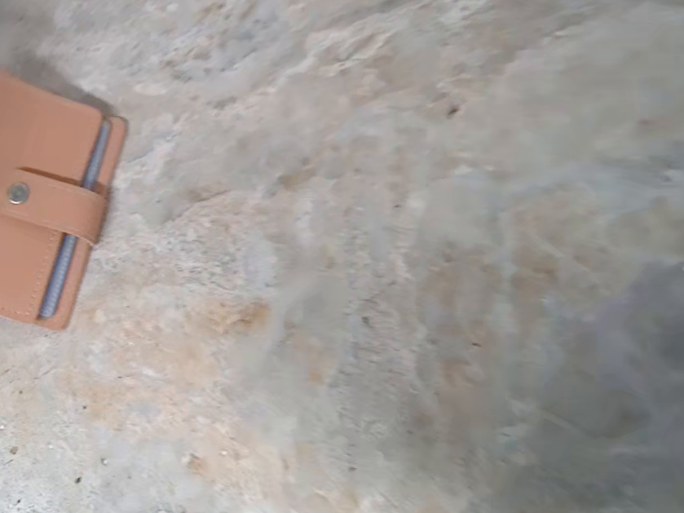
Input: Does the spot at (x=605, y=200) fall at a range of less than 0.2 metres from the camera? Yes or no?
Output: no
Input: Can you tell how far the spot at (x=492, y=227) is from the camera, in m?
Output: 0.247 metres
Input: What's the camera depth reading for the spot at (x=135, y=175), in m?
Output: 0.261 metres
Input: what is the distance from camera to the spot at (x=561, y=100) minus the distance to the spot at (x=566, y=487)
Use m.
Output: 0.043 metres
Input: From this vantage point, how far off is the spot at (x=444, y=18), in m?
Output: 0.276 metres
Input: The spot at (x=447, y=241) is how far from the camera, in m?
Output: 0.246 metres
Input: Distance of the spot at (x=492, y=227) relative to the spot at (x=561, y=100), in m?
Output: 0.058 metres
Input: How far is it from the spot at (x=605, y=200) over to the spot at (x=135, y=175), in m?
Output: 0.199 metres
